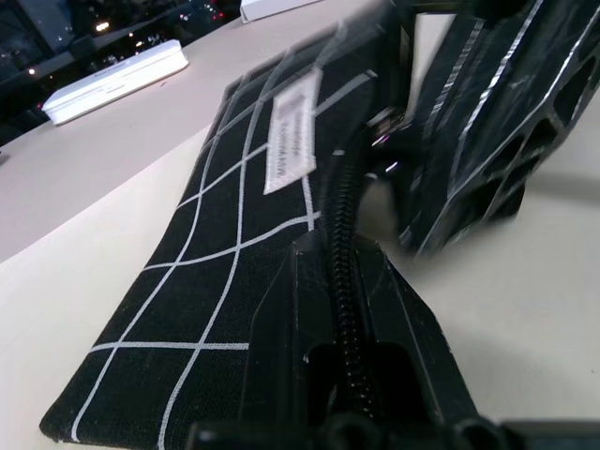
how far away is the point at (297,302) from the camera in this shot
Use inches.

2.6 in or so.

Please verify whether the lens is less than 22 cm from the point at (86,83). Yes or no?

no

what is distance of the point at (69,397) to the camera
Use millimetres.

Close to 127 mm.

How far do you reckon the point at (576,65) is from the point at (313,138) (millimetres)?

About 78 mm.

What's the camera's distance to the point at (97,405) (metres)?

About 0.117 m from the camera.

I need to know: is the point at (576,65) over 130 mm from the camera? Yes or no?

no

